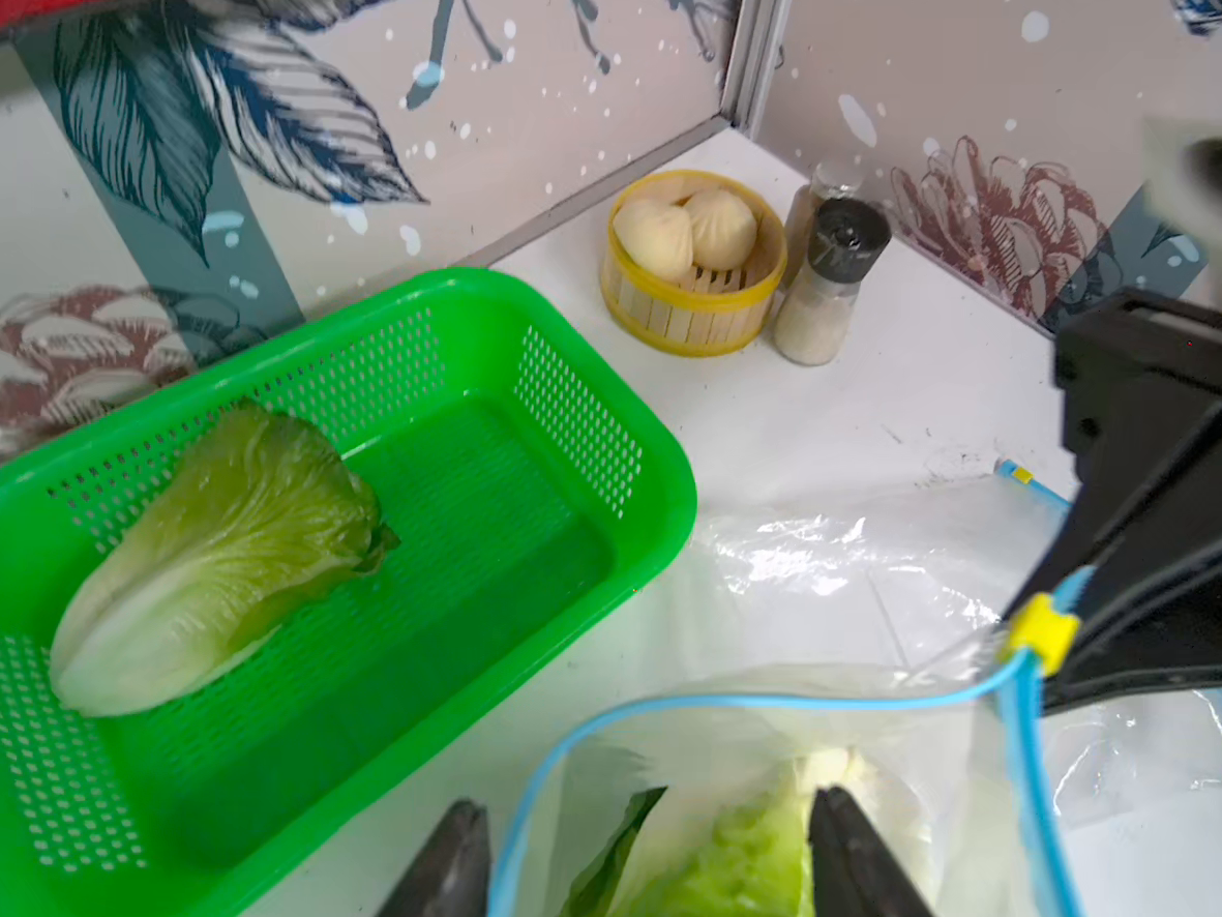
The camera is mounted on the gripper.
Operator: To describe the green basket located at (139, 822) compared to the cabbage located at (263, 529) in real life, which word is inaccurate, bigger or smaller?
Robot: smaller
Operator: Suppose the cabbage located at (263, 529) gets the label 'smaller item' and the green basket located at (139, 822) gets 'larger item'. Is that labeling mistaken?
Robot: no
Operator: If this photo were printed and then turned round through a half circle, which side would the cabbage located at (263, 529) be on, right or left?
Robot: right
